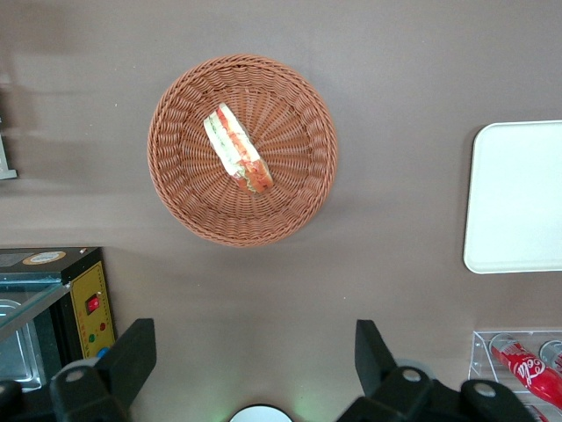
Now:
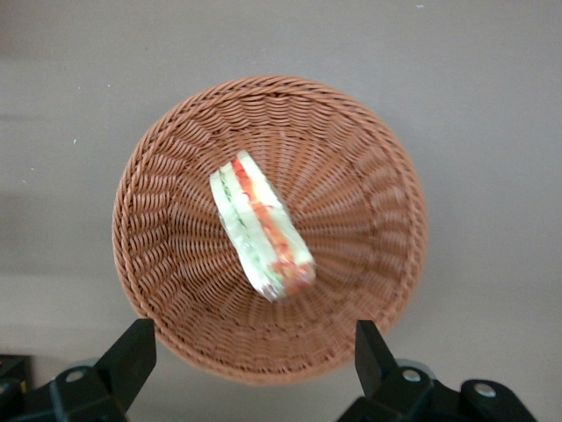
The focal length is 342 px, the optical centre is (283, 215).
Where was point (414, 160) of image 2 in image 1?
[333, 102]
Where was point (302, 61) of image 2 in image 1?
[256, 42]
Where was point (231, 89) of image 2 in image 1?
[211, 64]
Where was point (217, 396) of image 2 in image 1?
[220, 266]
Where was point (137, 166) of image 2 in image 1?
[159, 116]
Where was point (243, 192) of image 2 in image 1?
[223, 127]
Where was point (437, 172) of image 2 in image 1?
[349, 109]
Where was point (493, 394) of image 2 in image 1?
on the gripper
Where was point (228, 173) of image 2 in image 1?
[214, 117]
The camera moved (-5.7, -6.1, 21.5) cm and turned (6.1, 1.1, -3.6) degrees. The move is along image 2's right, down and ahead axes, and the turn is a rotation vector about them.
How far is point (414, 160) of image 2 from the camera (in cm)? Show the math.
In image 1: (333, 102)
Lens distortion: small
With the camera's turn undone = (333, 102) rotated by (-6.1, -1.1, 3.6) degrees = (331, 144)
Shift in x = 331 − 414 = -83 px
Pixels from centre = 331 − 283 = 48 px
Depth = (focal length × move right − pixels from centre × move ahead) / shift = (342 × (-5.7) − 48 × 21.5) / (-83) = (-1949.4 − 1032) / (-83) = -2981.4 / (-83) = 35.9 cm
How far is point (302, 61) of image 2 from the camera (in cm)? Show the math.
In image 1: (256, 42)
Lens distortion: small
With the camera's turn undone = (256, 42) rotated by (-6.1, -1.1, 3.6) degrees = (260, 84)
Shift in x = 260 − 302 = -42 px
Pixels from centre = 260 − 283 = -23 px
Depth = (focal length × move right − pixels from centre × move ahead) / shift = (342 × (-5.7) − (-23) × 21.5) / (-42) = (-1949.4 − (-494.5)) / (-42) = -1454.9 / (-42) = 34.6 cm
